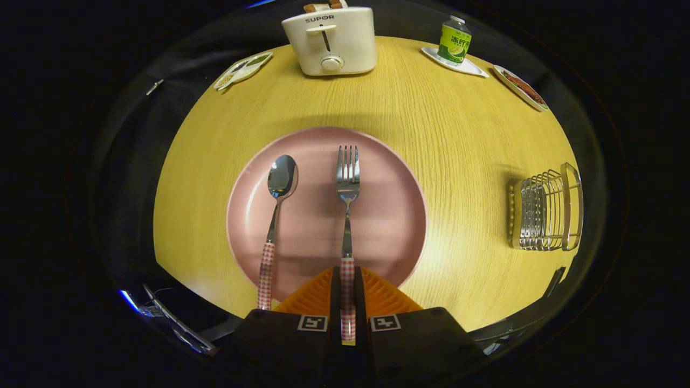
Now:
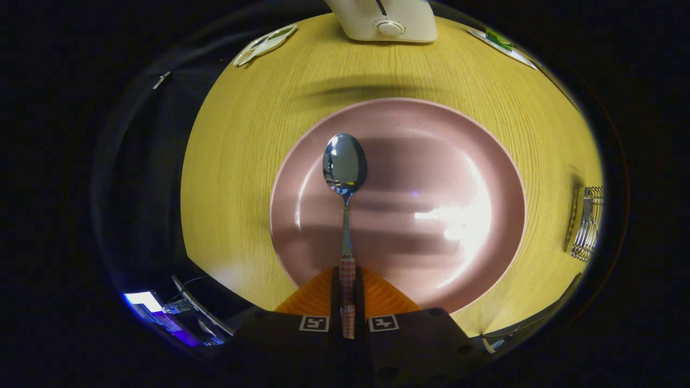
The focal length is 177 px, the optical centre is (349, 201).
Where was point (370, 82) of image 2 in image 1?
[308, 114]
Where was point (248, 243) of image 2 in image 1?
[208, 246]
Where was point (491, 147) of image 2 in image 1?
[391, 155]
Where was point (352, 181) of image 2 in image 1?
[282, 188]
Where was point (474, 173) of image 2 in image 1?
[380, 178]
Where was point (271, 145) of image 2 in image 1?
[232, 164]
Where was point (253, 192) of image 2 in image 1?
[215, 201]
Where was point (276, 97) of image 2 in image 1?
[240, 125]
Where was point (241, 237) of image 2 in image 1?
[203, 241]
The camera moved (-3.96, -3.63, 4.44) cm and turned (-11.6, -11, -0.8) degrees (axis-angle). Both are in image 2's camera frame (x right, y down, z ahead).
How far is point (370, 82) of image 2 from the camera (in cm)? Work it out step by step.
In image 1: (308, 114)
Lens distortion: too large to triangulate
Estimated depth ≈ 15.5 cm
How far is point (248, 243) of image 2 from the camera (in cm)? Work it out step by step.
In image 1: (208, 246)
Lens distortion: too large to triangulate
Estimated depth ≈ 21.8 cm
